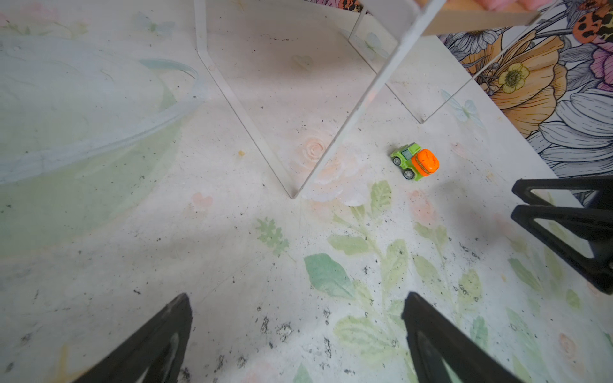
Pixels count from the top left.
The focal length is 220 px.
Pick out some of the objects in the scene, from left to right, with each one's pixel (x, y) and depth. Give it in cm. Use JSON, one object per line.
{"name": "pink object", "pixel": [199, 201], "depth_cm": 18.2}
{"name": "green orange toy truck", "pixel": [416, 163], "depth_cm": 27.0}

